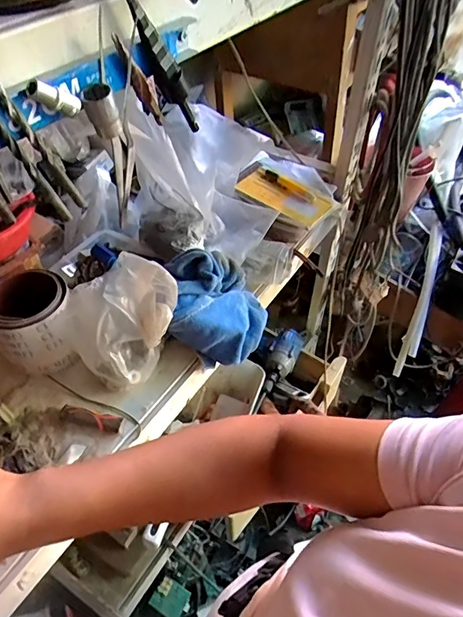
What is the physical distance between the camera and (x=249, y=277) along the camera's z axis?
26.34 inches

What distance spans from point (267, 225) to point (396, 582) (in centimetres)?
52.7

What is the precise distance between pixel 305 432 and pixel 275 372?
0.492 metres

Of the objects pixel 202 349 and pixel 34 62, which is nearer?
pixel 34 62

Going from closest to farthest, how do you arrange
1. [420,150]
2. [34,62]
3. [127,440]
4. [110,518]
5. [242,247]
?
[34,62] < [110,518] < [127,440] < [242,247] < [420,150]

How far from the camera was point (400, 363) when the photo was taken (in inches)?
41.12

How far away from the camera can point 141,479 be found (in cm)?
34.1

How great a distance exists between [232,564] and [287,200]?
1.074 m

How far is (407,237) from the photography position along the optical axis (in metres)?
1.133

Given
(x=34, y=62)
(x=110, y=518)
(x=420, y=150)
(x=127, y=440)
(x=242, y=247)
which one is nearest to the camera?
(x=34, y=62)

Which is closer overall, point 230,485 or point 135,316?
point 230,485

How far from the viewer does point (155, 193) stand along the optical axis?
2.066ft

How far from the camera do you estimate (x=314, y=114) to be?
46.90 inches

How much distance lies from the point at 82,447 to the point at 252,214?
41.6 centimetres

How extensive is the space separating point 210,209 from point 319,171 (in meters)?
0.274

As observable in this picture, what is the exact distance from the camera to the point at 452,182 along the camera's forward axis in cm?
124.8

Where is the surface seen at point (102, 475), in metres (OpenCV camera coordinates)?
(-0.100, 0.130, 0.336)

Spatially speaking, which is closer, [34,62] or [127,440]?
[34,62]

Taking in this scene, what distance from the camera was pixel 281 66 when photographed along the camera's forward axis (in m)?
0.929

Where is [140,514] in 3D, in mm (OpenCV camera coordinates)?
(-71, 161, 337)

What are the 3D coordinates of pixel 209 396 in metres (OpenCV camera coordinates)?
(-0.042, 0.168, 0.828)

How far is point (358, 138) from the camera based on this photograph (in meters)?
0.745
